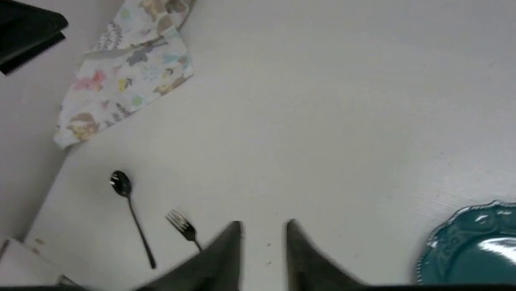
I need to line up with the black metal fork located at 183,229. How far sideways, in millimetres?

left 146 mm

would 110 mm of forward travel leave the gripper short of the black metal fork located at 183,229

yep

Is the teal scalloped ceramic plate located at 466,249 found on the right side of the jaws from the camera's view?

yep

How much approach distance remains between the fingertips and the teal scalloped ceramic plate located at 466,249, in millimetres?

112 mm

